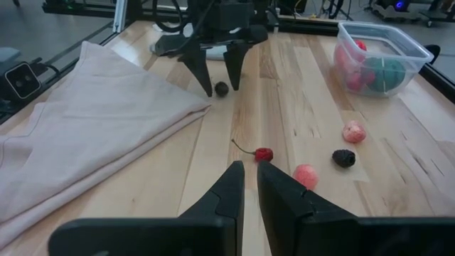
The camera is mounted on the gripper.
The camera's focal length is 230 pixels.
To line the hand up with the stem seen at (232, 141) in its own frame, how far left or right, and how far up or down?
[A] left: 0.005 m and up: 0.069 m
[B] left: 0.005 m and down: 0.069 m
[B] left: 0.005 m and down: 0.069 m
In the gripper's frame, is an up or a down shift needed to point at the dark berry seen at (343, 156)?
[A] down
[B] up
[A] down
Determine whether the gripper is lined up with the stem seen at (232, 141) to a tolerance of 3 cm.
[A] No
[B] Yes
[A] No
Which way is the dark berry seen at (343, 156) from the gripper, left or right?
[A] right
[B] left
[A] right
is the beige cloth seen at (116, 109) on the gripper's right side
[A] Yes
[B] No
[B] No
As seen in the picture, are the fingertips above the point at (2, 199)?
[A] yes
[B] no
[A] yes
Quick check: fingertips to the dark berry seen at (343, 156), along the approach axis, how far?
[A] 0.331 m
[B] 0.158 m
[B] 0.158 m
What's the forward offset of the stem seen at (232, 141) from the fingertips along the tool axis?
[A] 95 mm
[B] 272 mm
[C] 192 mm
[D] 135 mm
[C] 192 mm
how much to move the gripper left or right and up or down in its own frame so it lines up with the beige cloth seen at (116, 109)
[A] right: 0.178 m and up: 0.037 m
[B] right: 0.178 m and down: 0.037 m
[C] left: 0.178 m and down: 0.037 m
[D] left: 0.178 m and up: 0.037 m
[C] left: 0.178 m and down: 0.037 m
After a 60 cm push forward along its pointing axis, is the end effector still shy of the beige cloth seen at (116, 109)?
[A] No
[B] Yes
[A] No
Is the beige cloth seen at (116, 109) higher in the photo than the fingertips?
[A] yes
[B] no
[A] yes
